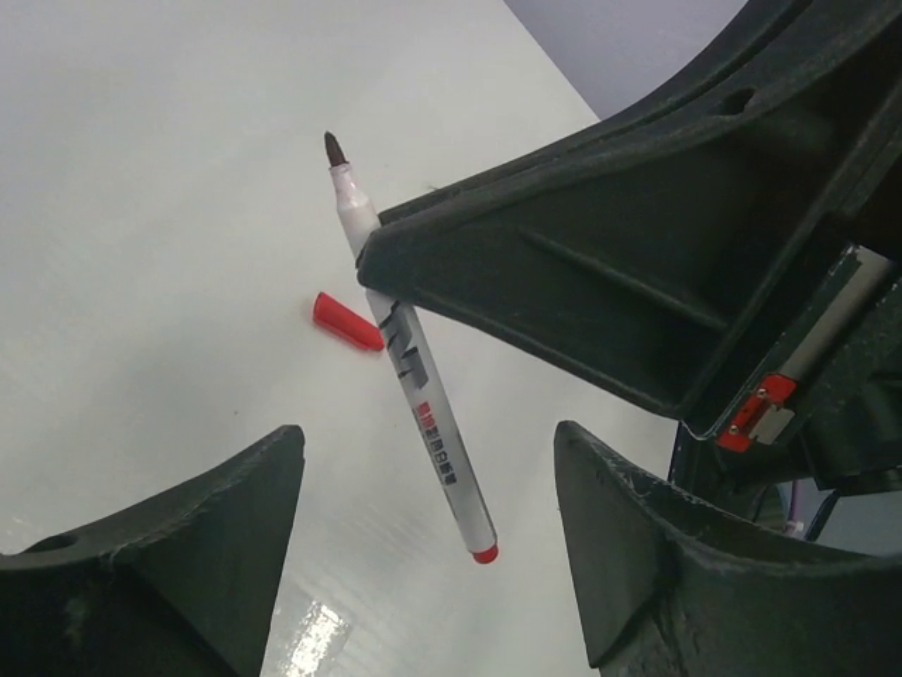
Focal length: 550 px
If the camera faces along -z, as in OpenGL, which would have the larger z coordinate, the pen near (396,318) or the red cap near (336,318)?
the pen
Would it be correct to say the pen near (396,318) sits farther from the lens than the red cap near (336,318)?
no
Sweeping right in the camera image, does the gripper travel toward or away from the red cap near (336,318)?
away from
